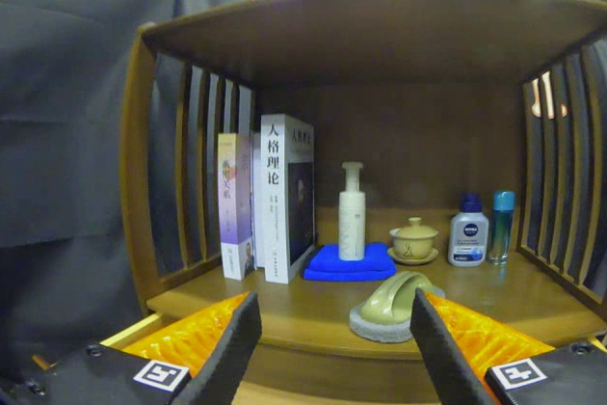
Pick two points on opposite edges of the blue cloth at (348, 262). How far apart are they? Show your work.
Real size ≈ 12.4 cm
Opposite edges: (309, 264), (393, 260)
Apparent size = √((393 - 309)² + (264 - 260)²) = 84 px
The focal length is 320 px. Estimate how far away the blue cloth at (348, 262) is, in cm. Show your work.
Depth = focal length · real size / apparent size = 320 · 12.4 / 84 = 47.2 cm
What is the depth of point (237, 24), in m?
0.312
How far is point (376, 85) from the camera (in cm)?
59.2
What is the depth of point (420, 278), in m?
0.329
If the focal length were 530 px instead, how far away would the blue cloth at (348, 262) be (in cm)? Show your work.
Depth = focal length · real size / apparent size = 530 · 12.4 / 84 = 78.2 cm
